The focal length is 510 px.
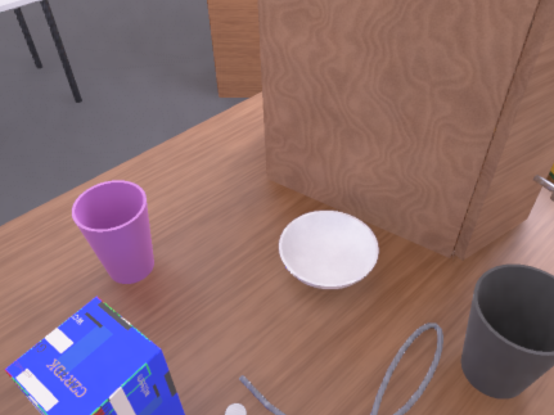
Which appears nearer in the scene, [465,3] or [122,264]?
[465,3]

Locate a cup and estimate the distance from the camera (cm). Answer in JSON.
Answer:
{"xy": [522, 320], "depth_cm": 49.2}

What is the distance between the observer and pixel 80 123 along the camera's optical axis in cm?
202.2

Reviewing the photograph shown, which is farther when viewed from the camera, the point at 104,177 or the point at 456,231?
the point at 104,177

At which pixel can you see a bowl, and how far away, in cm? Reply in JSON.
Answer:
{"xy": [328, 249], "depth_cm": 61.4}

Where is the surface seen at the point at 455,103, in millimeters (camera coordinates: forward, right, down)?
(478, 169, -98)

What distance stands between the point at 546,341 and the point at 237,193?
0.405 m

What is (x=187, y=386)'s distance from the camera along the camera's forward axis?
50.2cm

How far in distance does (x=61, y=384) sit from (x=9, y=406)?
229 mm

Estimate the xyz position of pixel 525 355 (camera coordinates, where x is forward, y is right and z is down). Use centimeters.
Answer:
(40.4, 19.8, 11.8)

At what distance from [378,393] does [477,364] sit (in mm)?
96

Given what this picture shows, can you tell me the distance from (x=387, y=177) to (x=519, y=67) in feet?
0.635

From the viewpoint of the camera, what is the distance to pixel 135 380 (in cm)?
32.4

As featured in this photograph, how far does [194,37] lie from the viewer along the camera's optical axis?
2.512 meters

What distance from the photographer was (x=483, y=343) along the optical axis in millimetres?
434

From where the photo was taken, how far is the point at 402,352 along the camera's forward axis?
515 millimetres

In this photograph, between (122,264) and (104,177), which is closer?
(122,264)

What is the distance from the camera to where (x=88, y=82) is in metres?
2.237

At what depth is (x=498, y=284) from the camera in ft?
1.549
